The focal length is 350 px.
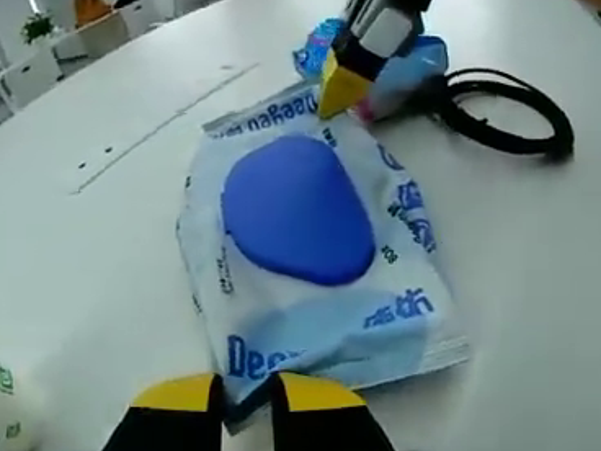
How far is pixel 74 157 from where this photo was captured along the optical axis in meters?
0.34

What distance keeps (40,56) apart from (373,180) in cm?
289.7

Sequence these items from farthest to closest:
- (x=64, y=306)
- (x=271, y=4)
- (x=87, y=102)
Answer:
1. (x=271, y=4)
2. (x=87, y=102)
3. (x=64, y=306)

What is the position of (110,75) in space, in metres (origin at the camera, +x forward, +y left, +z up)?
(0.562, 0.368, 0.296)

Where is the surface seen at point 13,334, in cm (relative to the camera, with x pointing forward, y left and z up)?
(17.8, 20.3, -8.3)

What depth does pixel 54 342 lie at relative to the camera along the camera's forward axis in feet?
0.57

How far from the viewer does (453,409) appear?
12.6 centimetres

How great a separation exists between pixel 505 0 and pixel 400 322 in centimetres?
89.3

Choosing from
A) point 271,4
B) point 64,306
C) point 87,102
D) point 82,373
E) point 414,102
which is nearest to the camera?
point 82,373

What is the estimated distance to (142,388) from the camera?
15.1 cm

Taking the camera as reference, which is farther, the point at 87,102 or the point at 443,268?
the point at 87,102

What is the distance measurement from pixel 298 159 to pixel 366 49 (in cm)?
7.9

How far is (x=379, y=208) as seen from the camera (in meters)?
0.18

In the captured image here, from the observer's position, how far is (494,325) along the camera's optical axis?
0.15 m

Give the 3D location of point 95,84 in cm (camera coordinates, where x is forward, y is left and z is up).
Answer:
(54.5, 39.1, 27.5)

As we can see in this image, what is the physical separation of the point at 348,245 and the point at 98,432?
0.16 metres

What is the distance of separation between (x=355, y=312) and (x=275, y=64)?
1.204ft

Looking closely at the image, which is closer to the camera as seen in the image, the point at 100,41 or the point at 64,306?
the point at 64,306

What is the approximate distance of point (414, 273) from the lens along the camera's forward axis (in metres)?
0.14

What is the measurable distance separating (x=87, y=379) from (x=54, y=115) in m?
0.54

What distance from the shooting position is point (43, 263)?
0.730 ft

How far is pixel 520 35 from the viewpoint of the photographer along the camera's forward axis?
16.46 inches

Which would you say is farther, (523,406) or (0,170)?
(0,170)
